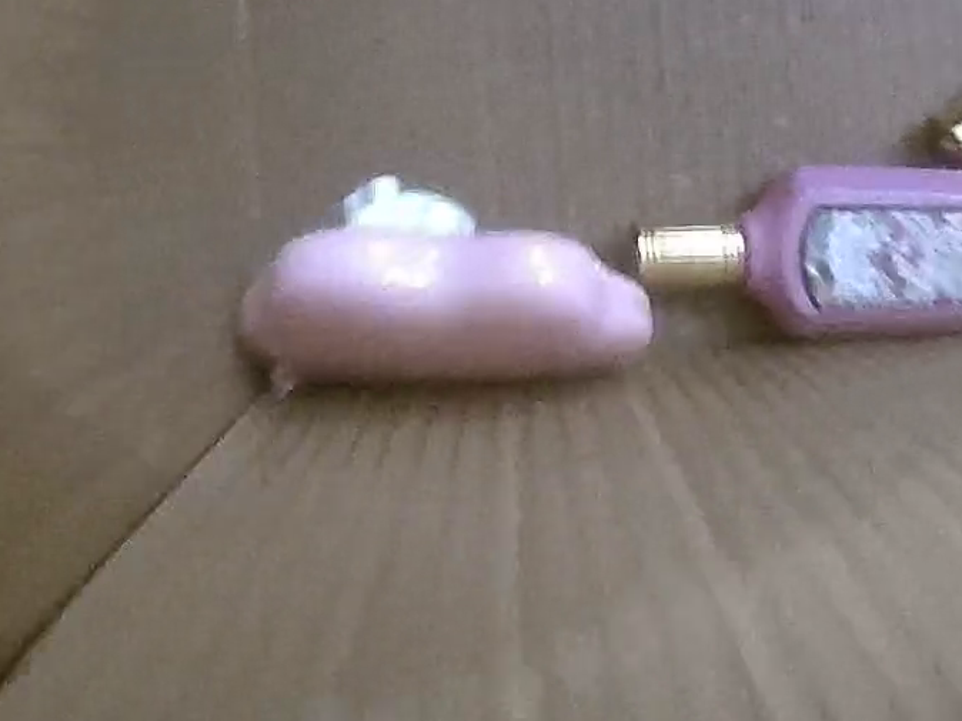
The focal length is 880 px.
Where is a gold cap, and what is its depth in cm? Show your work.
Position in the image: (675, 256)
Opposite edges: (637, 259), (745, 255)
Span in the image = √((745 − 637)² + (259 − 255)²) = 108 px
True span ≈ 1.6 cm
Depth = focal length × true span ÷ span in the image = 880 × 1.6 ÷ 108 = 13.0 cm
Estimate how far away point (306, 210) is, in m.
0.124
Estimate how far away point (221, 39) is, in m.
0.113
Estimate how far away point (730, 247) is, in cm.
12.5
